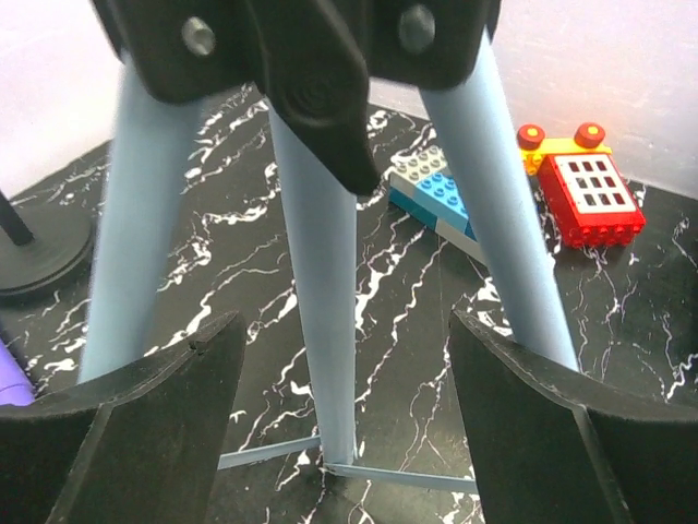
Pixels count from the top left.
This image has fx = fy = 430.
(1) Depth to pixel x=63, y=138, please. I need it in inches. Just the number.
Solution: 21.1
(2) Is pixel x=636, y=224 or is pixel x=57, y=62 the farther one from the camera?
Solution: pixel x=57, y=62
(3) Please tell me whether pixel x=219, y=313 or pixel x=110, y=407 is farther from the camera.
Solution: pixel x=219, y=313
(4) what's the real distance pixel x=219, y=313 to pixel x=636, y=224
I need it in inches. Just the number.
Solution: 15.0
